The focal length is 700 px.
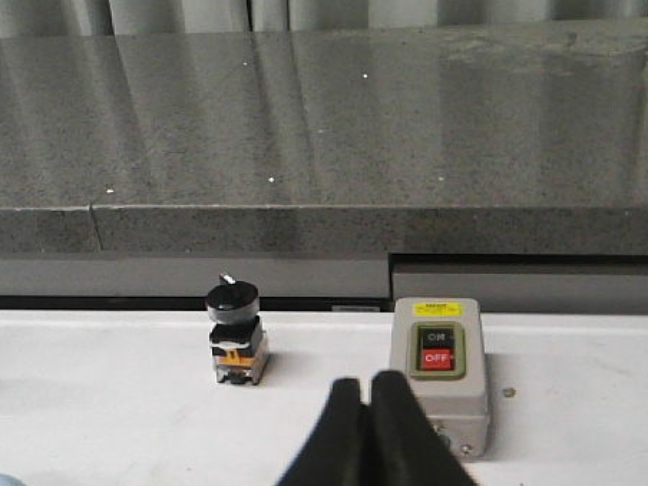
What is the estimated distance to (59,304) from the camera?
609 mm

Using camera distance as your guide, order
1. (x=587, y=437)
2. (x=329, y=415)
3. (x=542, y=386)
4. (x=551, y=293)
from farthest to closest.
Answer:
(x=551, y=293) > (x=542, y=386) > (x=587, y=437) > (x=329, y=415)

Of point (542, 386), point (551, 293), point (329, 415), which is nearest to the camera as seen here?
point (329, 415)

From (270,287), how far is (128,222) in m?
0.118

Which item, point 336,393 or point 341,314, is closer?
point 336,393

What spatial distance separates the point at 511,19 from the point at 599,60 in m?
0.283

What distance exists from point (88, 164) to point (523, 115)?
398 mm

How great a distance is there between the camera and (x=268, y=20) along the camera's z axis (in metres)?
1.071

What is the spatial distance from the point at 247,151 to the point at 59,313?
205 mm

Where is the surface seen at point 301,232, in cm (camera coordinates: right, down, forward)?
(-1.6, -0.7, 52.5)

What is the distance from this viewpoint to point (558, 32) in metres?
0.945

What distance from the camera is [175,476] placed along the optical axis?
0.426 m

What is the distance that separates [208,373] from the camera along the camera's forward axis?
0.508m

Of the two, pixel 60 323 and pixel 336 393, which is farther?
pixel 60 323

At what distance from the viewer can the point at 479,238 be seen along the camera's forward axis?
0.503 meters

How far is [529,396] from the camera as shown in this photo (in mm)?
456

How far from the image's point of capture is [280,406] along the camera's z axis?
18.49 inches

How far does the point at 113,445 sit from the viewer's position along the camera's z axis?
17.90 inches

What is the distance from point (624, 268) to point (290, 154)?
11.28 inches

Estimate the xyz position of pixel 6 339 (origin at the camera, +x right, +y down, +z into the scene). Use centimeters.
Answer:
(-24.6, 7.4, 56.8)

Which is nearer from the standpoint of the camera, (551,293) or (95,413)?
(95,413)

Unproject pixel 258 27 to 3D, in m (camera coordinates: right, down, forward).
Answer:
(-0.099, -0.327, 1.081)

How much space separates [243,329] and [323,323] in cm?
9.0
